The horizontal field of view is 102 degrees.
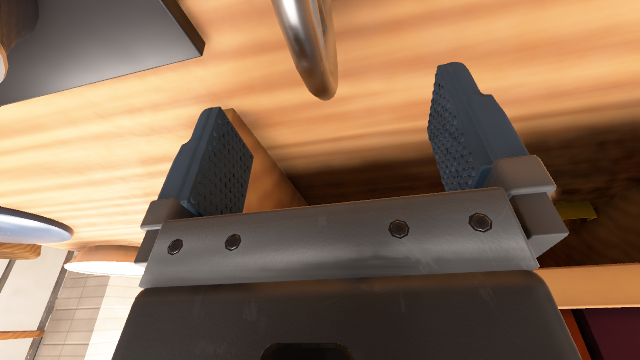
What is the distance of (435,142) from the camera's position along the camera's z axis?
11.9 centimetres

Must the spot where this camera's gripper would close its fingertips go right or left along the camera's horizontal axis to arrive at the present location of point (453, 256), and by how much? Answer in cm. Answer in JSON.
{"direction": "right", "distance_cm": 2.5}

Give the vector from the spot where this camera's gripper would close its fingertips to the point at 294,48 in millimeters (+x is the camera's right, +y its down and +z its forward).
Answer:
(-13, -16, -37)

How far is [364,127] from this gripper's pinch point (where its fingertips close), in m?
0.229

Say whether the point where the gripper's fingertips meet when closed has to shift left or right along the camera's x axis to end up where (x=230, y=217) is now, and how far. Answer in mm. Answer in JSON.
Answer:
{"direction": "left", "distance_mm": 30}

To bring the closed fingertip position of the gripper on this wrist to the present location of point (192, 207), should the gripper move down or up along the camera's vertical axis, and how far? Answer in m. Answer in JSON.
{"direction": "down", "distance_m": 0.040}

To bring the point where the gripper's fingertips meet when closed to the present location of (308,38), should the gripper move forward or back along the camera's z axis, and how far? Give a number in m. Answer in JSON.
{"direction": "back", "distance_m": 0.040}

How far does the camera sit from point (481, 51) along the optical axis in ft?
0.815

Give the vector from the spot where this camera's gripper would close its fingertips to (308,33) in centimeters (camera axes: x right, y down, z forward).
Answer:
(-0.8, -1.9, -4.1)

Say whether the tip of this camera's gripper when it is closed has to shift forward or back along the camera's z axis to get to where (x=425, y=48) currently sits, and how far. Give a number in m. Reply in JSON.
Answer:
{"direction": "forward", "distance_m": 0.116}

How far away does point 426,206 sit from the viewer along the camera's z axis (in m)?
0.064

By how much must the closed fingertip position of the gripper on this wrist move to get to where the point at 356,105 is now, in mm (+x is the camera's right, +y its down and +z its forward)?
(39, -58, 181)

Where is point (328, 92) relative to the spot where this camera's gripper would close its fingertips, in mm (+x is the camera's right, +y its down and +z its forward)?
(0, -11, -7)

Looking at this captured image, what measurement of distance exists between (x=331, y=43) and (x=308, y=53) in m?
0.090

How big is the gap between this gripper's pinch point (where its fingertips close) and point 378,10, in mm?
143

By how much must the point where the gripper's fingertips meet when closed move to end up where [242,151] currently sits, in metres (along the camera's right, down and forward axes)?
(-0.045, 0.015, 0.009)

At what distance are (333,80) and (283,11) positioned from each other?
53 millimetres

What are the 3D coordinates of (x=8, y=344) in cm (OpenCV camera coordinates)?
(-383.9, 202.7, 321.6)

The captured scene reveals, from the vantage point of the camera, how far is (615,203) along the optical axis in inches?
23.83
